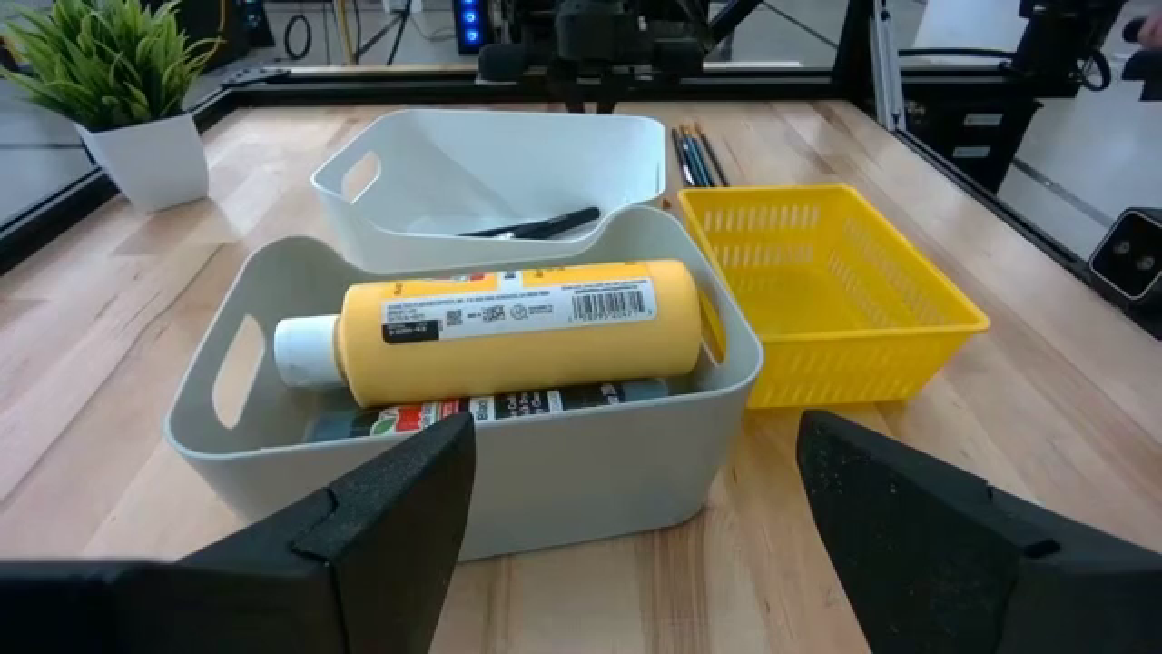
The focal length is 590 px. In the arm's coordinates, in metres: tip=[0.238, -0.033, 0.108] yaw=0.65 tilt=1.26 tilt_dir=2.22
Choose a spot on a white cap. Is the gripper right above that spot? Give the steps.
White cap: at (304, 335)
Going straight down, the gripper lands: below the picture
Gap right in the picture ≈ -0.120 m
Gap up in the picture ≈ 0.102 m
Picture right, in the arm's axes = (cos(yaw), sin(yaw)) = (cos(0.65), sin(0.65)) = (0.796, 0.605)
Picture up, in the arm's axes = (-sin(yaw), cos(yaw)) = (-0.605, 0.796)
Move = gap right × picture right + gap up × picture up = -0.120 × (0.796, 0.605) + 0.102 × (-0.605, 0.796) = (-0.157, 0.009) m
Target = tip + move = (0.238, -0.033) + (-0.157, 0.009) = (0.081, -0.024) m
Length of the move = √((-0.157)² + 0.009²) = 0.157 m
Lined up (within 0.02 m)? 0.157 ≥ 0.02, so no
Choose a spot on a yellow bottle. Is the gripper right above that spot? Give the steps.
Yellow bottle: at (541, 327)
Going straight down, the gripper lands: below the picture
Gap right in the picture ≈ -0.028 m
Gap up in the picture ≈ 0.103 m
Picture right, in the arm's axes = (cos(yaw), sin(yaw)) = (cos(0.65), sin(0.65)) = (0.796, 0.605)
Picture up, in the arm's axes = (-sin(yaw), cos(yaw)) = (-0.605, 0.796)
Move = gap right × picture right + gap up × picture up = -0.028 × (0.796, 0.605) + 0.103 × (-0.605, 0.796) = (-0.085, 0.065) m
Target = tip + move = (0.238, -0.033) + (-0.085, 0.065) = (0.153, 0.032) m
Length of the move = √((-0.085)² + 0.065²) = 0.107 m
Lined up (within 0.02 m)? 0.107 ≥ 0.02, so no
